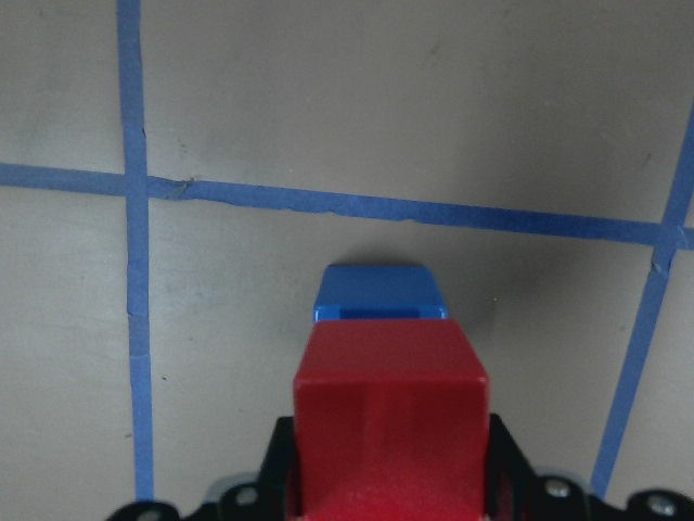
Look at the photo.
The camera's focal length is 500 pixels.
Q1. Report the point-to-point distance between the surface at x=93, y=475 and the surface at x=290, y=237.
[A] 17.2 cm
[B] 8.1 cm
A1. [A]

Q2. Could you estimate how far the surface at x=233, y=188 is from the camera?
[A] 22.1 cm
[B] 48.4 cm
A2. [A]

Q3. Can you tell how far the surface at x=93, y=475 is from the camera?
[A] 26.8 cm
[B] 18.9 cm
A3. [A]

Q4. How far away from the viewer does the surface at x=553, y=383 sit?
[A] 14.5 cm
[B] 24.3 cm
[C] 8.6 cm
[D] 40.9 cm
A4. [B]

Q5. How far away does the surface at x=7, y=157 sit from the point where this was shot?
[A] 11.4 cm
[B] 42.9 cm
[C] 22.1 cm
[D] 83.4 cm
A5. [C]

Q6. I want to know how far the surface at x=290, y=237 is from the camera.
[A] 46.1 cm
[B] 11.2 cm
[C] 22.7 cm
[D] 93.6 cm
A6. [C]

